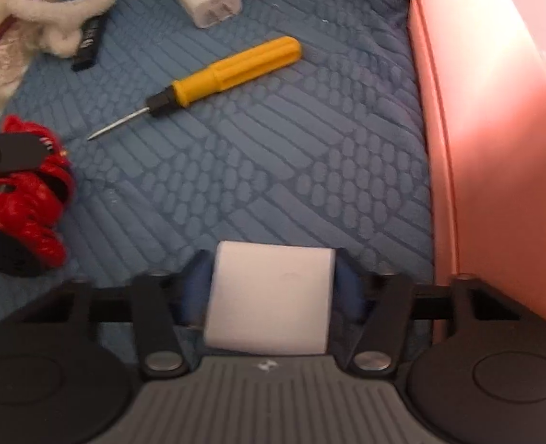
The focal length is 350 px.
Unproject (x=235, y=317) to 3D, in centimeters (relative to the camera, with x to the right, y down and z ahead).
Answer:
(-1.2, 3.2, 11.7)

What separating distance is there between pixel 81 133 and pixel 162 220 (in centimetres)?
10.6

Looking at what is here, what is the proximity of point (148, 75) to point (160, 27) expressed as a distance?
65mm

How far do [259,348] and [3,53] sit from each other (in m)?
0.34

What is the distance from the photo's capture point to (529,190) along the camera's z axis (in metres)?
0.09

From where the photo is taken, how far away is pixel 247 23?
26.3 cm

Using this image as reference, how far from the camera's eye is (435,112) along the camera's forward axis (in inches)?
7.34

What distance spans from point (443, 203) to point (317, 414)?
152 mm

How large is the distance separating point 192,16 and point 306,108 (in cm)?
14.0

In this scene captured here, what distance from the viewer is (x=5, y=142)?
12.7 cm

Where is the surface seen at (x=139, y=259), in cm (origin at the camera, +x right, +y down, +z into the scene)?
(-7.5, 2.3, 19.1)

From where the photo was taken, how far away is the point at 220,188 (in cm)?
20.5

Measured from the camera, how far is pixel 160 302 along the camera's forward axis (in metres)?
0.08

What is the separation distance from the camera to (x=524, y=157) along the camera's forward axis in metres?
0.09

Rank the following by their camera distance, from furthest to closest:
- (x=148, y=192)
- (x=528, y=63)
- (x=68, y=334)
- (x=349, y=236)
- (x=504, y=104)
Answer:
1. (x=148, y=192)
2. (x=349, y=236)
3. (x=504, y=104)
4. (x=528, y=63)
5. (x=68, y=334)

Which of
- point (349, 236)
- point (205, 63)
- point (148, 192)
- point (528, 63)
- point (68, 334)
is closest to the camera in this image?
point (68, 334)

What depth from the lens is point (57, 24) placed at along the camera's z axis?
0.24 meters

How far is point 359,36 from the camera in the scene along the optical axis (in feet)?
0.78

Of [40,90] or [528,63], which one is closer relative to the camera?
[528,63]

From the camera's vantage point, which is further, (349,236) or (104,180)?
(104,180)

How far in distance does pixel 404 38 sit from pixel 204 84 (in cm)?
16.2

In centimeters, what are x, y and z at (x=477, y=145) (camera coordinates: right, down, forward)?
(8.8, -3.0, 13.2)

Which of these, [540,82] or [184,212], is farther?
[184,212]
